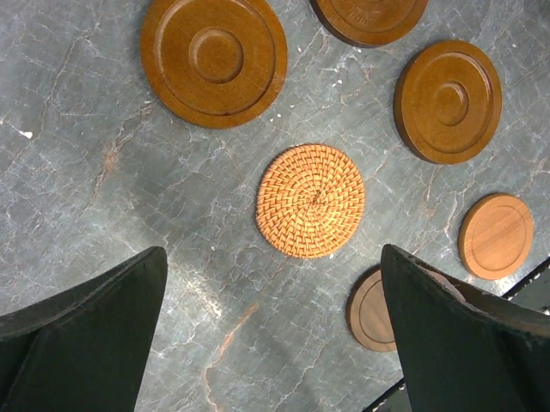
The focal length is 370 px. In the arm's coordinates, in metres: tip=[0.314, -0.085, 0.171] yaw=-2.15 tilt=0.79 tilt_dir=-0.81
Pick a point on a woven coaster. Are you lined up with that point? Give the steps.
Woven coaster: pixel (309, 209)
Going straight down, the gripper lands at: (228, 206)
Gap right in the picture ≈ 0.069 m
Gap up in the picture ≈ -0.004 m
Picture right, in the arm's axes = (cos(yaw), sin(yaw)) = (cos(-2.15), sin(-2.15)) = (-0.547, -0.837)
Picture up, in the arm's axes = (-sin(yaw), cos(yaw)) = (0.837, -0.547)
Move = gap right × picture right + gap up × picture up = 0.069 × (-0.547, -0.837) + (-0.004) × (0.837, -0.547) = (-0.041, -0.056) m
Target = tip + move = (0.314, -0.085) + (-0.041, -0.056) = (0.273, -0.141) m
Distance to move = √((-0.041)² + (-0.056)²) = 0.069 m
Lined up (within 0.02 m)? 0.069 ≥ 0.02, so no
